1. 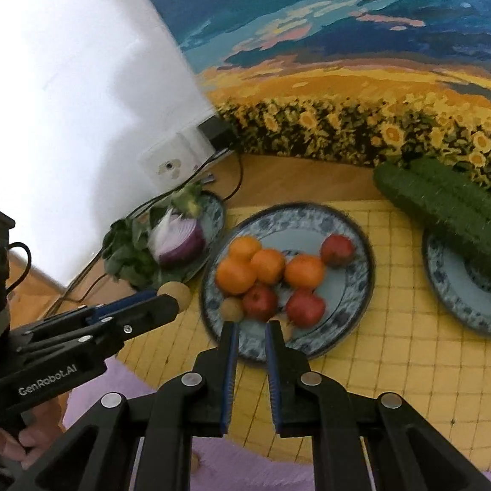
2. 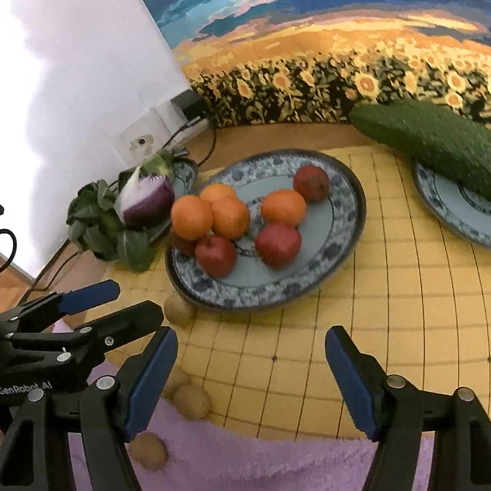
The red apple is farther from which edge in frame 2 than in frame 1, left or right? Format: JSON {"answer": "right"}
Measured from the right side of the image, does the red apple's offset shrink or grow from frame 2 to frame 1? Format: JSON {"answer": "shrink"}
